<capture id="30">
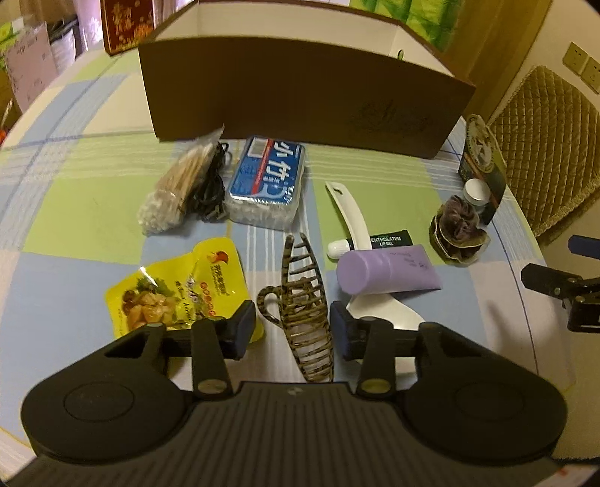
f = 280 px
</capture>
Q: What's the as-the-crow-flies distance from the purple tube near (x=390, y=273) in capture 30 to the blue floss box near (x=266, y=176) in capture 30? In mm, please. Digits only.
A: 122
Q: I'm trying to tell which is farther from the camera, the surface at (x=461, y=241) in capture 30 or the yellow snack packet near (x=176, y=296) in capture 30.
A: surface at (x=461, y=241) in capture 30
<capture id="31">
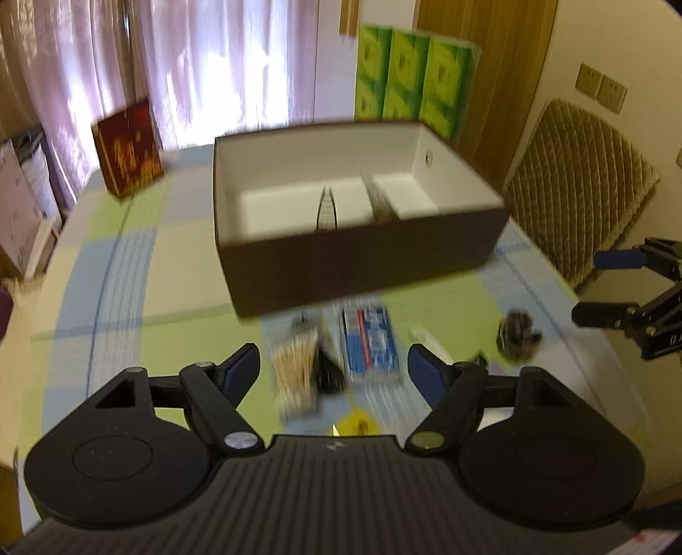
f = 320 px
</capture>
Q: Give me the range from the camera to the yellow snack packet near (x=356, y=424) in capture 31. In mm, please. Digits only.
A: 261
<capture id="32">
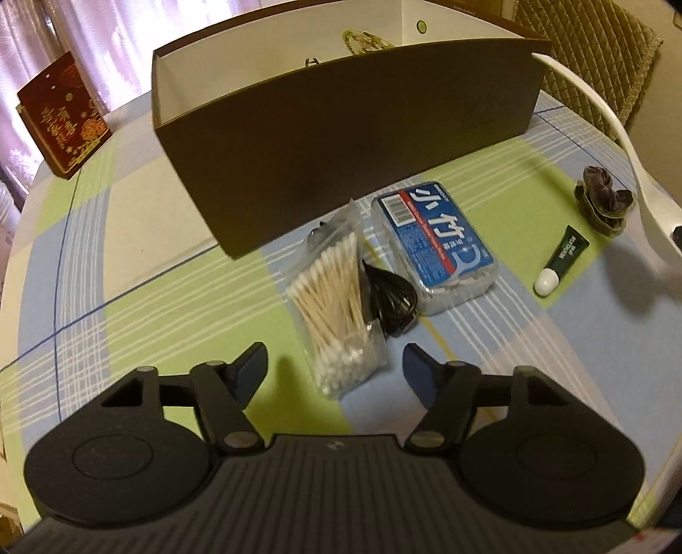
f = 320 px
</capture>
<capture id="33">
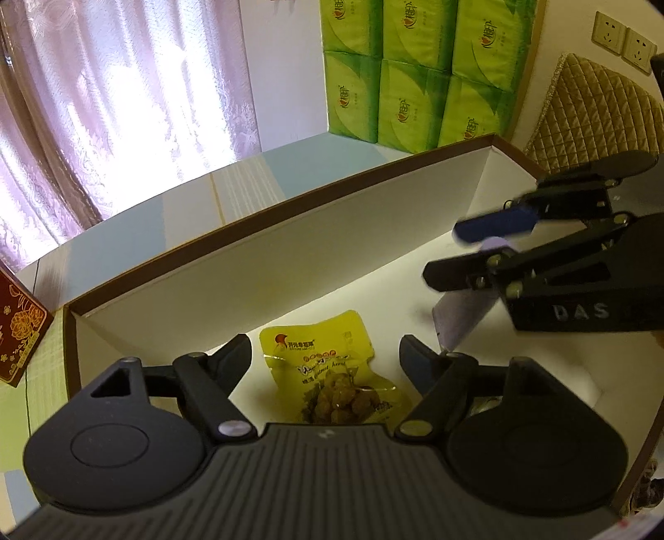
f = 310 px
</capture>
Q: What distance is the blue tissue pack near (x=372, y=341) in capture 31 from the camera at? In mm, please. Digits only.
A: 305
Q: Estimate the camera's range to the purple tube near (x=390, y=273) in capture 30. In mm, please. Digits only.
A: 169
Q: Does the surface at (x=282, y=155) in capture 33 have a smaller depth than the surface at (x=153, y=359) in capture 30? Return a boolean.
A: false
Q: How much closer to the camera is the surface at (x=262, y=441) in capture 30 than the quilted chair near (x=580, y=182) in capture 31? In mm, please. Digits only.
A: 620
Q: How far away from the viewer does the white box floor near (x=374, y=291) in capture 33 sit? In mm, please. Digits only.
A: 267
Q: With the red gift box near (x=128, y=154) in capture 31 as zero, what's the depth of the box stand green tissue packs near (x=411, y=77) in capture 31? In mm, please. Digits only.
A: 112
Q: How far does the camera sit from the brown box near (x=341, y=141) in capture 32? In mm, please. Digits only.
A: 192
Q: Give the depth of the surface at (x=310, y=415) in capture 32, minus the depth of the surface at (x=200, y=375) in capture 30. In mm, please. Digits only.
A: 100
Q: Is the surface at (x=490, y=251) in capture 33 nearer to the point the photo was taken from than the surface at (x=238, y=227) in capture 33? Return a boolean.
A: true
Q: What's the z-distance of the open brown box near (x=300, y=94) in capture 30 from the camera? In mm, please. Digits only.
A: 239
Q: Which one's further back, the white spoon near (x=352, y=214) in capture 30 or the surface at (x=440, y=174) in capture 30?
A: surface at (x=440, y=174) in capture 30
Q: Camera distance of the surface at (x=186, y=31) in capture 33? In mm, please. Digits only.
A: 756
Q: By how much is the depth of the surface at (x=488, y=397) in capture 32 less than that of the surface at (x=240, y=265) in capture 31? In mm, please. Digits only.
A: 194
